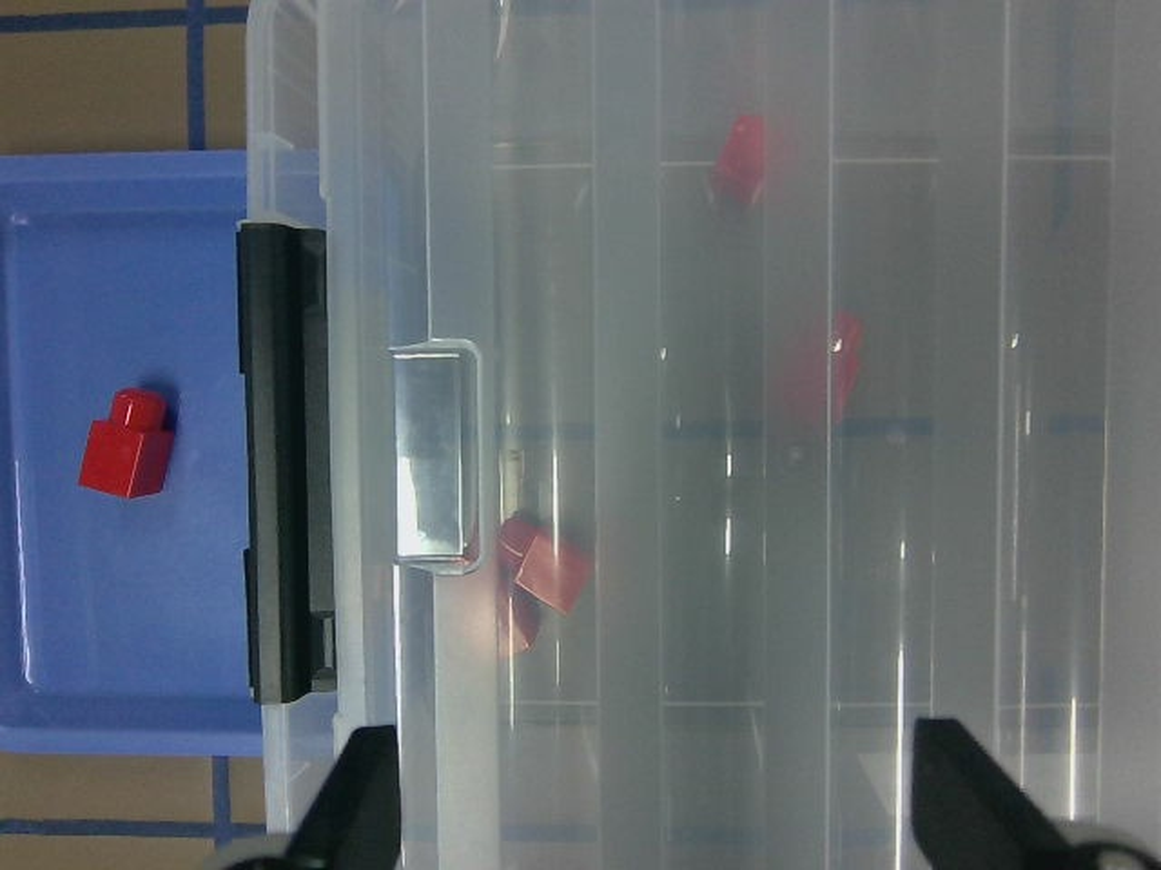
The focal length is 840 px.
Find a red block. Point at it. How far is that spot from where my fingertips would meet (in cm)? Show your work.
Where the fingertips would meet: pixel (650, 739), depth ≈ 16.0 cm
Red block: pixel (127, 452), depth ≈ 45.2 cm
Ahead = object depth − fingertip depth = 45.2 − 16.0 = 29.2 cm
Right of the fingertips ≈ -25.8 cm
Down from the fingertips ≈ -5.0 cm
Total distance = √(ahead² + right² + down²) = √(29.2² + (-25.8)² + (-5.0)²) = 39.3 cm
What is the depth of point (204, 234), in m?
0.47
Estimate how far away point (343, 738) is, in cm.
29.3
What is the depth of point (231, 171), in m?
0.45
